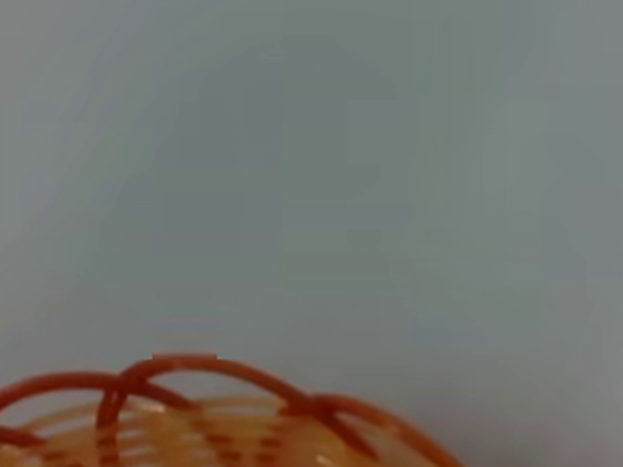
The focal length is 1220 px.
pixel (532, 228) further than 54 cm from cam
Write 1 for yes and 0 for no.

0

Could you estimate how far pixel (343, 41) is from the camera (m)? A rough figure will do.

0.32 m

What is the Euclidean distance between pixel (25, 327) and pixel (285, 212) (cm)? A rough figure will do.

7 cm

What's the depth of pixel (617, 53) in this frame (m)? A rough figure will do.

0.29 m

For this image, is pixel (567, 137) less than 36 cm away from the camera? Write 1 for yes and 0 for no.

1

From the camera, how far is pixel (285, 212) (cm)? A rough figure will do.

30 cm

